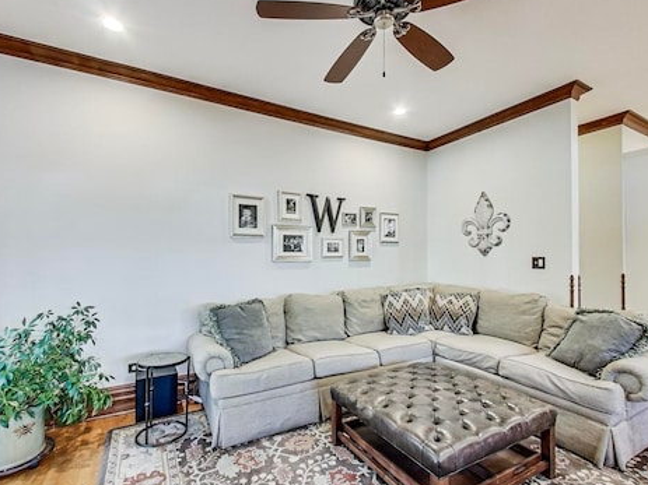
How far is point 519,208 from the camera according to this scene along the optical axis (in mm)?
3744

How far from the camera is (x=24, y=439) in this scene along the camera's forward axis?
217cm

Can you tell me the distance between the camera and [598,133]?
413 cm

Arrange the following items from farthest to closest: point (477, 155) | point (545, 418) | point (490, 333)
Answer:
point (477, 155)
point (490, 333)
point (545, 418)

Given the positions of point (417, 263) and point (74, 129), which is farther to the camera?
point (417, 263)

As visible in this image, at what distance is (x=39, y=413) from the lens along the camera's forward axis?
2243mm

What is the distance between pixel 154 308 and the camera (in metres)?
3.12

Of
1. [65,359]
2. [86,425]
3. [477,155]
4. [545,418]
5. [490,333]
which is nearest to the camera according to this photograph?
[545,418]

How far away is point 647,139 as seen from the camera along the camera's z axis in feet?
14.3

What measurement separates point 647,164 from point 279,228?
154 inches

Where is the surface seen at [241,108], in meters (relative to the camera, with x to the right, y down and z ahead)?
(-0.79, -1.28, 3.60)

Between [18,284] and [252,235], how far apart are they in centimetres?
180

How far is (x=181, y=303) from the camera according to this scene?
10.6ft

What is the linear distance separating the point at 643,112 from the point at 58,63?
546cm

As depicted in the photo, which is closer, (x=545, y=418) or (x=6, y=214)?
(x=545, y=418)

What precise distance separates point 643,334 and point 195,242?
11.3 feet

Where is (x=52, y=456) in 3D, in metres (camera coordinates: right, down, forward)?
(-1.73, 1.37, 2.33)

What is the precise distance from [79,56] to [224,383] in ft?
8.76

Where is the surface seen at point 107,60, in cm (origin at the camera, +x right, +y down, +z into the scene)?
(-169, -141, 296)

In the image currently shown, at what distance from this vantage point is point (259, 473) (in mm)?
2153

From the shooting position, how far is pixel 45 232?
2782 mm

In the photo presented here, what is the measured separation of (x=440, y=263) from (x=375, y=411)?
9.75 ft

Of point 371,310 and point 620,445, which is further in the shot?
point 371,310
